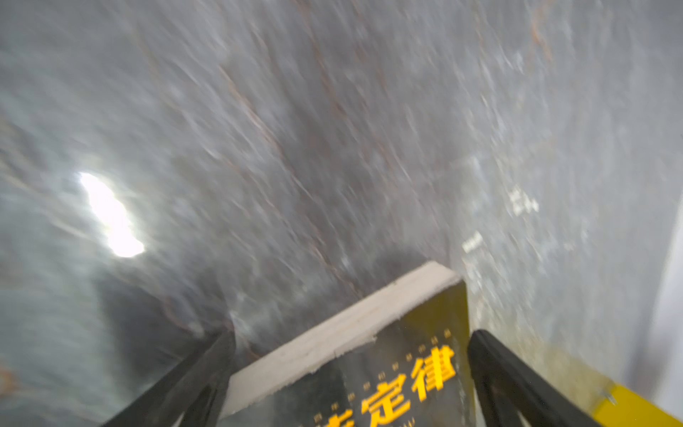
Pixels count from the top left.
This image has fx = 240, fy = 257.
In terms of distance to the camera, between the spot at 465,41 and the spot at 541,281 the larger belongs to the spot at 541,281.
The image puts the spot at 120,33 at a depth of 0.067 m.
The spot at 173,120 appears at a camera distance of 0.075 m.
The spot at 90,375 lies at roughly 0.076 m from the camera.
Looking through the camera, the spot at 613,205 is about 0.248 m away.
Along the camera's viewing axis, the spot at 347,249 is 0.110 m out.
